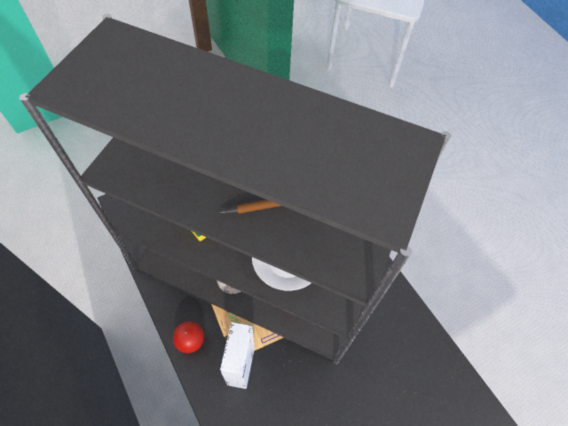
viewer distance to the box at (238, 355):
82.4 cm
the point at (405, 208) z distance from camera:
51.7 cm
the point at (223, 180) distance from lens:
53.7 cm
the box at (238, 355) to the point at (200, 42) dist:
220.4 cm
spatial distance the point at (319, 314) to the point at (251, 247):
23.1 cm
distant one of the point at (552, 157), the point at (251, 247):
the point at (552, 157)
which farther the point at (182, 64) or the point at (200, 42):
the point at (200, 42)
